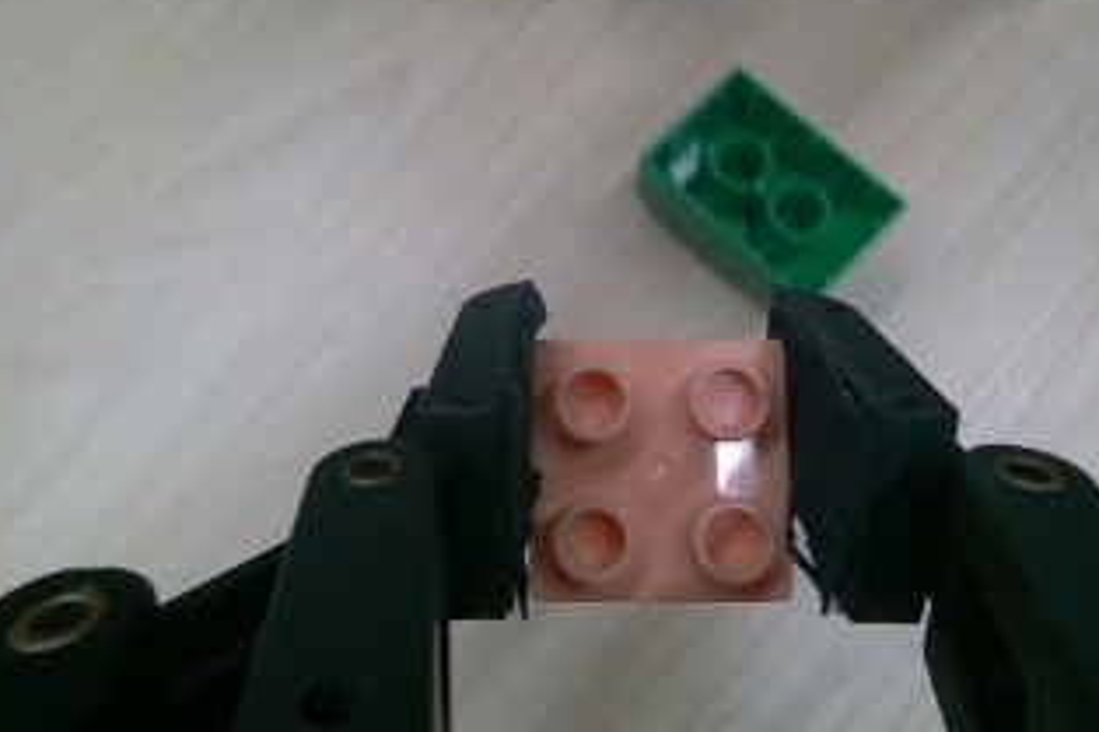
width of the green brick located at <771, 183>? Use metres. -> 0.047 m.
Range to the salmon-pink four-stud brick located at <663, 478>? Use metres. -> 0.095 m.
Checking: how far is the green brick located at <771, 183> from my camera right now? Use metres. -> 0.173 m.
